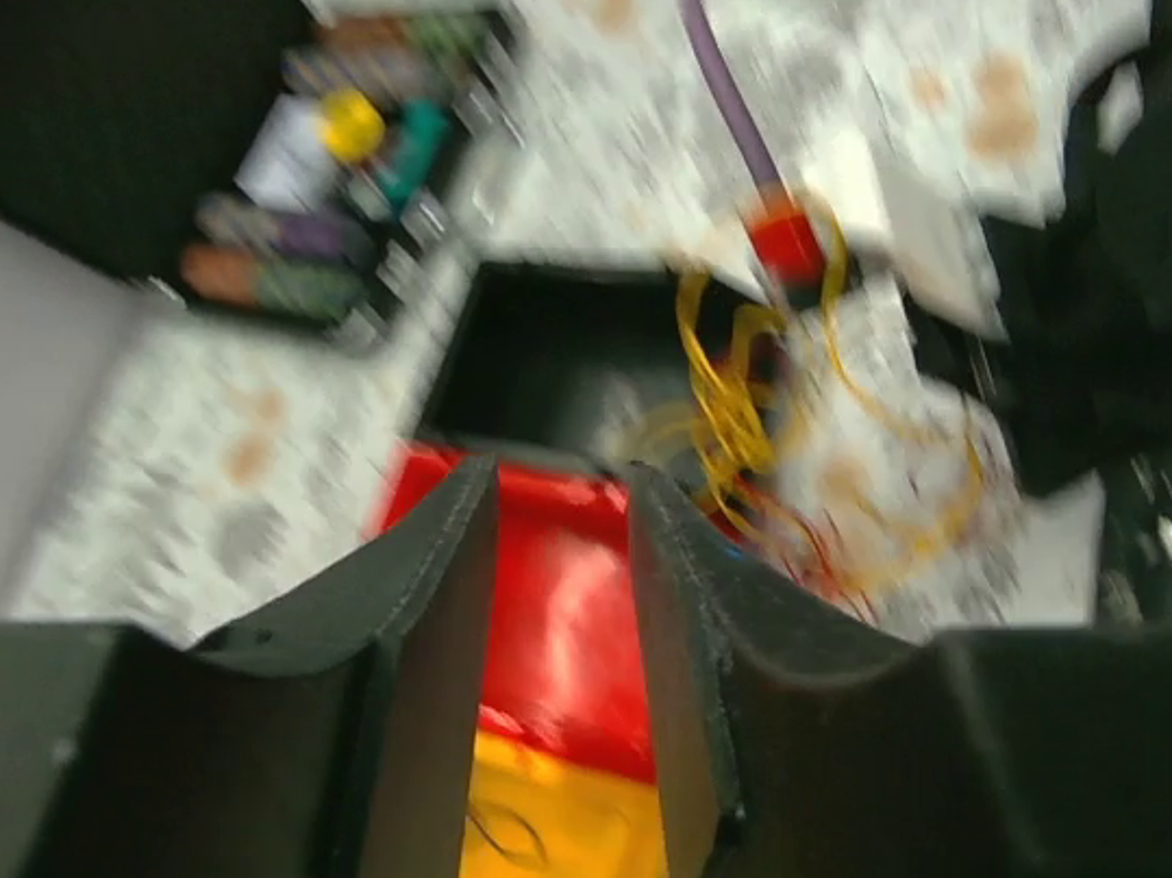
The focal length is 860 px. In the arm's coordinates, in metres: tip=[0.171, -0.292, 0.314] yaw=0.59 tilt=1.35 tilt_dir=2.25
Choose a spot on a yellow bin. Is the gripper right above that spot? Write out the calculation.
Yellow bin: pixel (551, 824)
Spot straight below the gripper: (807, 678)
Gap right in the image ≈ -0.132 m
Gap up in the image ≈ -0.064 m
Image right, in the arm's axes = (cos(yaw), sin(yaw)) = (cos(0.59), sin(0.59)) = (0.831, 0.556)
Image up, in the arm's axes = (-sin(yaw), cos(yaw)) = (-0.556, 0.831)
Move = gap right · image right + gap up · image up = -0.132 · (0.831, 0.556) + (-0.064) · (-0.556, 0.831) = (-0.074, -0.127) m
Goal = tip + move = (0.171, -0.292) + (-0.074, -0.127) = (0.097, -0.419) m
Distance to move = √((-0.074)² + (-0.127)²) = 0.147 m
Lined up (within 0.02 m)? 0.147 ≥ 0.02, so no
